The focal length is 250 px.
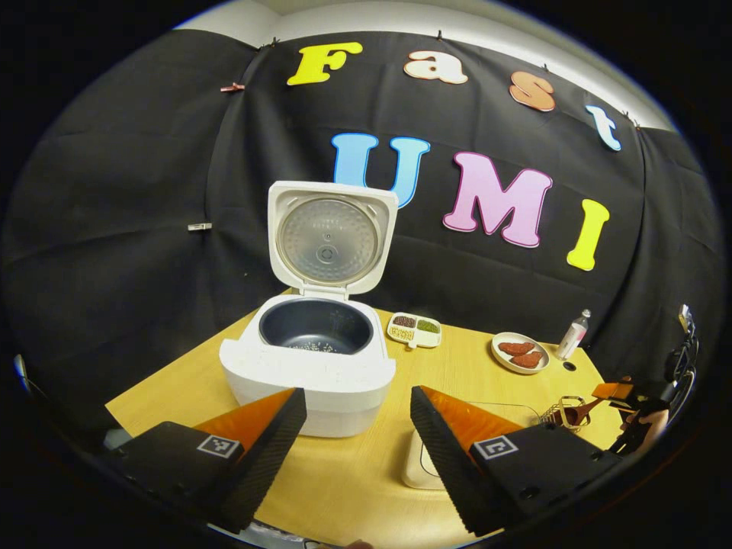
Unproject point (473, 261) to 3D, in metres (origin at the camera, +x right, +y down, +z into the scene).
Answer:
(0.353, -0.052, 0.749)

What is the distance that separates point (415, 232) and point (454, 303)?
30.8cm

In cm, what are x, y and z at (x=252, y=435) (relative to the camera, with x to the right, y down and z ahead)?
(-5.1, 8.3, 7.8)

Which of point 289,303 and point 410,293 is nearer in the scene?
point 289,303

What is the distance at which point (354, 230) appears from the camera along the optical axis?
1.446ft

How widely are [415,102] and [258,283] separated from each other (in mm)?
982

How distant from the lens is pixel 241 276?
91.4cm

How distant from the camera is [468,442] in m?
0.074

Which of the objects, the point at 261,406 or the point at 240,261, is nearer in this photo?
the point at 261,406

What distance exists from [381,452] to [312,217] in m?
0.481

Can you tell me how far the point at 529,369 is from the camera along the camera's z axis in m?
0.497

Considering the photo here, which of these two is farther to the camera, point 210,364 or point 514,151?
point 514,151

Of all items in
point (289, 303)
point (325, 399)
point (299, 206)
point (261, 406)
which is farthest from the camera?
point (289, 303)

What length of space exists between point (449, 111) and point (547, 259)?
2.161 ft

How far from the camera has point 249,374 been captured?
0.763ft

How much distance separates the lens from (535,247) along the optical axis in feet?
2.215

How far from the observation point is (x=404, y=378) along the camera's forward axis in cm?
49.3

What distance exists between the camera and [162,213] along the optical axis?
0.614 metres

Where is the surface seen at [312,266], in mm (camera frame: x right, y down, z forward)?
(-109, -19, 486)

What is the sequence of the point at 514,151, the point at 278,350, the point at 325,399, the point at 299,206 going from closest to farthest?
the point at 325,399 < the point at 278,350 < the point at 299,206 < the point at 514,151

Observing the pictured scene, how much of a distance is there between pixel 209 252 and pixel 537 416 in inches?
49.21

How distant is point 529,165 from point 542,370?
733 mm

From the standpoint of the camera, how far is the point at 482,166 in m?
0.649
